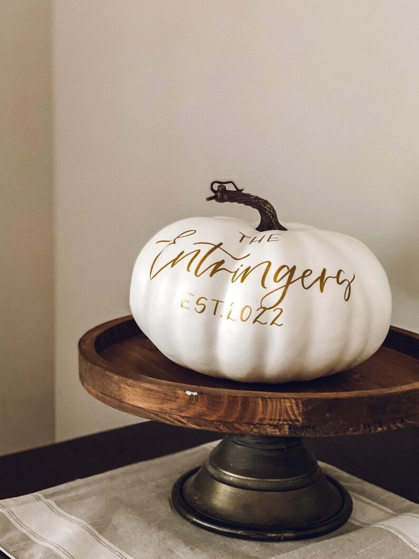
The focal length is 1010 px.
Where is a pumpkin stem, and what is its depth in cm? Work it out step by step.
Position in the image: (248, 200)
Edge pixels: (211, 183), (286, 227)
Size in the image = sqrt((286 - 211)**2 + (227 - 183)**2) = 87 px
True size ~ 7.8 cm
Distance from the camera = focal length * true size / size in the image = 1010 * 7.8 / 87 = 90.6 cm
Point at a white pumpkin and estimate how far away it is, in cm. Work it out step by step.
Position in the image: (260, 299)
Edge pixels: (132, 286), (389, 313)
Size in the image = sqrt((389 - 132)**2 + (313 - 286)**2) = 258 px
True size ~ 21.7 cm
Distance from the camera = focal length * true size / size in the image = 1010 * 21.7 / 258 = 84.9 cm
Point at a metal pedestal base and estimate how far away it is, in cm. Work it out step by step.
Position in the image: (262, 490)
Edge pixels: (175, 483), (351, 500)
Size in the image = sqrt((351 - 175)**2 + (500 - 483)**2) = 177 px
True size ~ 15.3 cm
Distance from the camera = focal length * true size / size in the image = 1010 * 15.3 / 177 = 87.3 cm
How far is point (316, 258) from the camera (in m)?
0.850
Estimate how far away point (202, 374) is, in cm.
89.2
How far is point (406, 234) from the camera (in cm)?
105.6
